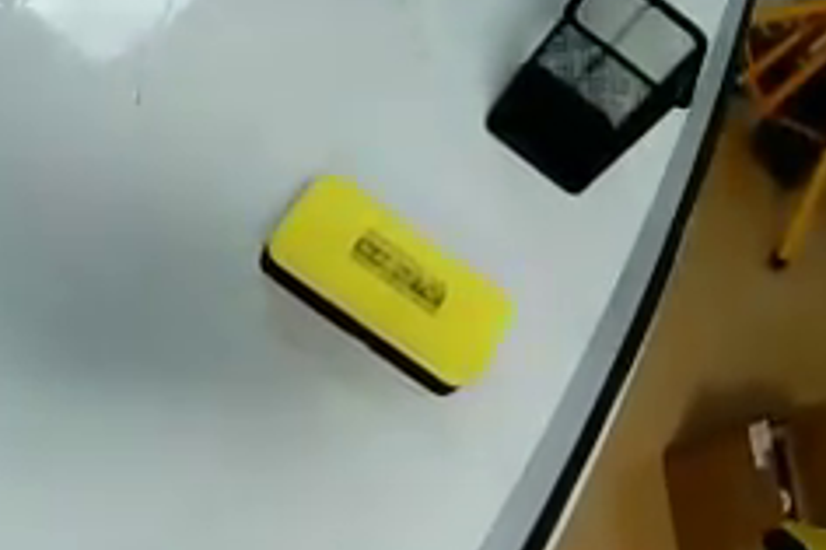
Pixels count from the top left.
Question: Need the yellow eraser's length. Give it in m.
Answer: 0.107 m end to end.

